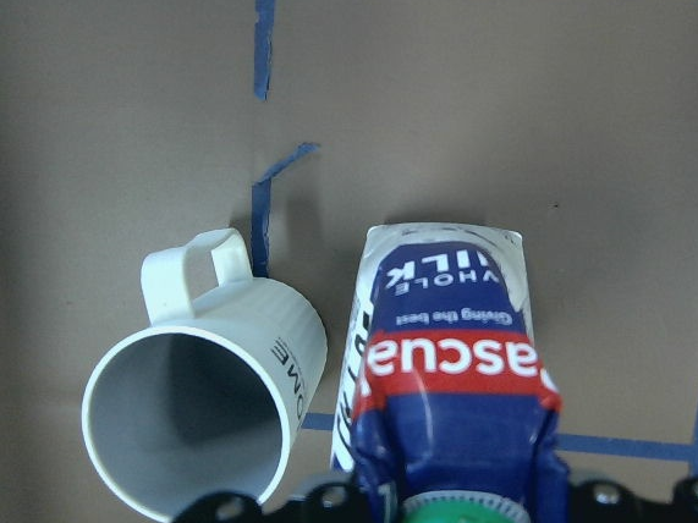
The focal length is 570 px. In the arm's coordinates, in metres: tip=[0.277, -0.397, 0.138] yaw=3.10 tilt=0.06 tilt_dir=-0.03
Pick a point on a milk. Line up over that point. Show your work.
Milk: pixel (448, 361)
Going straight down, the gripper lands at: (435, 444)
Gap right in the picture ≈ 0.004 m
Gap up in the picture ≈ 0.028 m
Picture right, in the arm's axes = (cos(yaw), sin(yaw)) = (cos(3.10), sin(3.10)) = (-0.999, 0.042)
Picture up, in the arm's axes = (-sin(yaw), cos(yaw)) = (-0.042, -0.999)
Move = gap right × picture right + gap up × picture up = 0.004 × (-0.999, 0.042) + 0.028 × (-0.042, -0.999) = (-0.005, -0.028) m
New position = tip + move = (0.277, -0.397) + (-0.005, -0.028) = (0.272, -0.425) m
Distance to move = √((-0.005)² + (-0.028)²) = 0.028 m
Lined up before moving (within 0.02 m)? 0.028 ≥ 0.02, so no
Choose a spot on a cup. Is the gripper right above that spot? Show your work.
Cup: pixel (201, 418)
Going straight down, the gripper lands at: (435, 444)
Gap right in the picture ≈ -0.117 m
Gap up in the picture ≈ -0.042 m, ignoring height (the point only appears above the landing spot because of the viewpoint)
Picture right, in the arm's axes = (cos(yaw), sin(yaw)) = (cos(3.10), sin(3.10)) = (-0.999, 0.042)
Picture up, in the arm's axes = (-sin(yaw), cos(yaw)) = (-0.042, -0.999)
Move = gap right × picture right + gap up × picture up = -0.117 × (-0.999, 0.042) + (-0.042) × (-0.042, -0.999) = (0.119, 0.037) m
New position = tip + move = (0.277, -0.397) + (0.119, 0.037) = (0.396, -0.360) m
Distance to move = √(0.119² + 0.037²) = 0.125 m
Lined up (within 0.02 m)? 0.125 ≥ 0.02, so no
